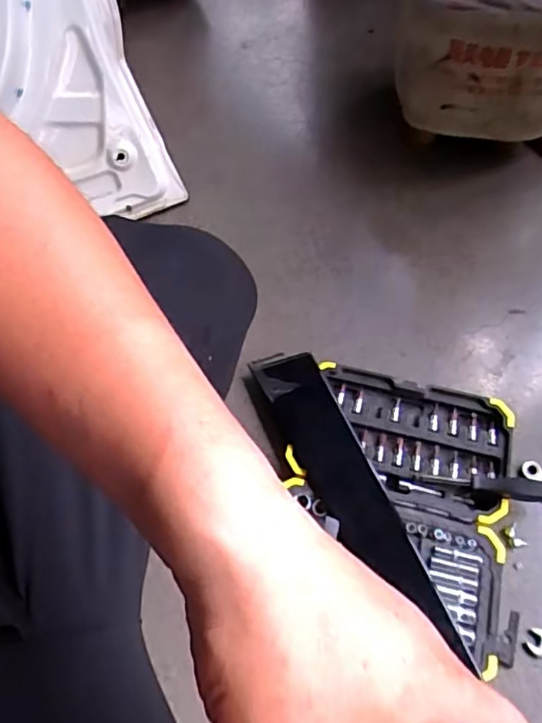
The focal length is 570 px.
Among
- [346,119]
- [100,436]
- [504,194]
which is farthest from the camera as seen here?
[346,119]

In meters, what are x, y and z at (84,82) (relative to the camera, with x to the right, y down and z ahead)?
(-0.270, -0.403, 0.823)

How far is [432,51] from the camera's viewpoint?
2.677 feet

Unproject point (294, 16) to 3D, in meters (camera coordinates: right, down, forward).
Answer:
(0.051, -0.737, 1.189)

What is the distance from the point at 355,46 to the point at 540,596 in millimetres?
1020

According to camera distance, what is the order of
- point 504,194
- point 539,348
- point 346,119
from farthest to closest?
point 346,119 → point 504,194 → point 539,348

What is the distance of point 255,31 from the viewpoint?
1.210 m

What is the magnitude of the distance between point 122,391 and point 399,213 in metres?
0.806

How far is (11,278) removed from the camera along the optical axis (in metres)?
0.206

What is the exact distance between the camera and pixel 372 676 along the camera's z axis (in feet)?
0.572

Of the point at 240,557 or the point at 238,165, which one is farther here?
the point at 238,165

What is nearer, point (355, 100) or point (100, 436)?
point (100, 436)

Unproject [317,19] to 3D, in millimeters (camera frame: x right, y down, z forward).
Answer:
(95, -703, 1143)

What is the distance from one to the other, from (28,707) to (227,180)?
35.20 inches

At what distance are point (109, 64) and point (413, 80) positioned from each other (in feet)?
1.547

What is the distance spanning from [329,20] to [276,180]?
1.316 feet

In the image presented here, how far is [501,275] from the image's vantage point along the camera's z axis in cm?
84.2

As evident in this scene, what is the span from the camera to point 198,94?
108.1 cm

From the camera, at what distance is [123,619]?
13.21 inches

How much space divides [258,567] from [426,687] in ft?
0.216

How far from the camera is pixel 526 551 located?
0.644m

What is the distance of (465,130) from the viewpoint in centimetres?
91.0

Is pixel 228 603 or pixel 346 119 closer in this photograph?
pixel 228 603
